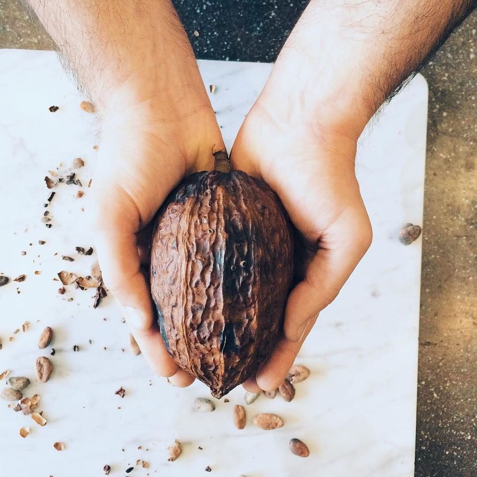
camera depth of the cacao pod ... 0.476 m.
depth at the surface at 338,26 ... 0.542 m.
the cocoa bean at pixel 268,421 observed depth ... 0.624 m.
